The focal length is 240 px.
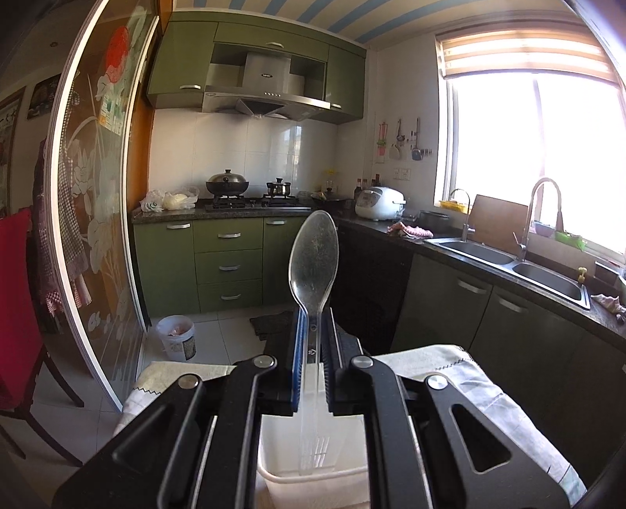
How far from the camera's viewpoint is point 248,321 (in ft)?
5.56

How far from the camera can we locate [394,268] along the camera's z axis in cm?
108.9

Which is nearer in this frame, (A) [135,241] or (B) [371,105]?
(A) [135,241]

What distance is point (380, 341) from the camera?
1.22 meters

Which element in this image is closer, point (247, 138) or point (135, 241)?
point (135, 241)

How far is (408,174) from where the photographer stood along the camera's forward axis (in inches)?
62.57

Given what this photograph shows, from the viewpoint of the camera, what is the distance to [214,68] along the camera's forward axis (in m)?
1.45

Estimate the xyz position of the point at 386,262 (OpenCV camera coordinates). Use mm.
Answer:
(367, 27, 1135)

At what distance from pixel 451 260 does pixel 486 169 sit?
86.1 cm

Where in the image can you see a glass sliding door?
(98, 195)

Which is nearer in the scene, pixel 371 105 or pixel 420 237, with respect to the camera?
pixel 420 237

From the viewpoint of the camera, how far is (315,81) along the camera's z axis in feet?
5.56

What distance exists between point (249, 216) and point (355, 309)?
88.4 cm

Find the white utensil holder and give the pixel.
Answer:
(270,474)

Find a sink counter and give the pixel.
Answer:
[508,262]

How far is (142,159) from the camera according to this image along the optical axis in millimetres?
1369

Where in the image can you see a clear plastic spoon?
(314,262)

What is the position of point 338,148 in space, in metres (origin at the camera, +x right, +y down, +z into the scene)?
(0.270, -1.053, 2.186)

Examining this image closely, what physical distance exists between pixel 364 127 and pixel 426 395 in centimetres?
219.1

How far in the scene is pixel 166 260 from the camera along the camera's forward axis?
1.34 meters

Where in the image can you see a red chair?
(15,313)

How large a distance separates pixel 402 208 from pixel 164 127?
1928 mm
